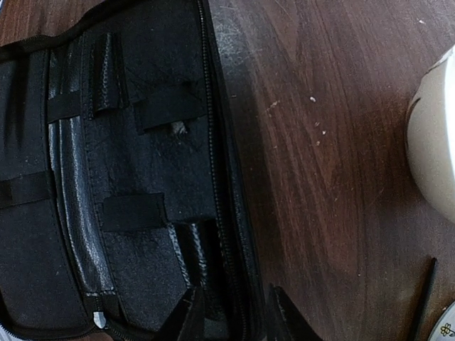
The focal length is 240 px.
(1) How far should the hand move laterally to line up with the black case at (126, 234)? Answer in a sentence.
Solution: To be in line with the black case at (126, 234), the fingertips should slide 2.4 inches left.
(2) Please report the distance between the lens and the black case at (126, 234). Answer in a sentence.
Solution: Relative to the camera, the black case at (126, 234) sits at a depth of 5.0 inches.
